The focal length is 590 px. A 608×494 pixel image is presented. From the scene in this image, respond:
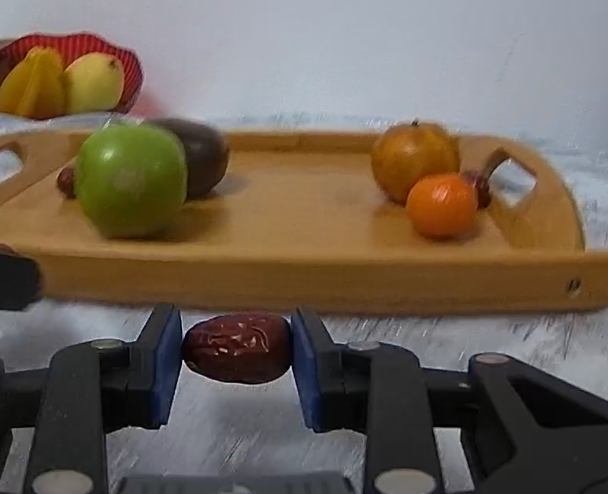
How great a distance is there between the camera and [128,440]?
17.6 centimetres

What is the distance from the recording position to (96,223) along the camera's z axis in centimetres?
27.3

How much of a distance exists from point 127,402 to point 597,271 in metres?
0.20

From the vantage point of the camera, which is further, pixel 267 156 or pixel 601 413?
pixel 267 156

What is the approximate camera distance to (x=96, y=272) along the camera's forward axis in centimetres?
23.6

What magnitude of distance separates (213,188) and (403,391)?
299mm

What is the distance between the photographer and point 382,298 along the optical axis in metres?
0.23

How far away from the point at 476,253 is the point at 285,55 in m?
0.59

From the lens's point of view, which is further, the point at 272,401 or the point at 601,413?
the point at 272,401

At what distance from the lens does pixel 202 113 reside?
79.5 cm

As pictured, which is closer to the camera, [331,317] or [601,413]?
[601,413]

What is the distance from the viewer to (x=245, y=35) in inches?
29.57

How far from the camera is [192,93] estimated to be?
787mm

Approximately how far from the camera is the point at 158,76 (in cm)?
78.3

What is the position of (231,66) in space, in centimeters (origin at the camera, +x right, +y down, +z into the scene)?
(-9.7, -24.5, 76.8)

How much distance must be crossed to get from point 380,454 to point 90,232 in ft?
0.86

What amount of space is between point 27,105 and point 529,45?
0.64 metres

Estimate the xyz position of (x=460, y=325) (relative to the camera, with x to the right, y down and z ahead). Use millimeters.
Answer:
(65, 33, 236)

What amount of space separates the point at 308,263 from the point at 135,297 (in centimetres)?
7.5

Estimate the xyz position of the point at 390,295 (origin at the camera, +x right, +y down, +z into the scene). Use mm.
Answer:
(35, 20, 235)

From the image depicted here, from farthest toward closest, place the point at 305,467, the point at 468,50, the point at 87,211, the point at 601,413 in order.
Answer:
the point at 468,50
the point at 87,211
the point at 305,467
the point at 601,413

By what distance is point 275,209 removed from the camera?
13.33 inches

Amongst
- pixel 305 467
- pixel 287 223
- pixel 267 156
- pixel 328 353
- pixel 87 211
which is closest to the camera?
pixel 328 353
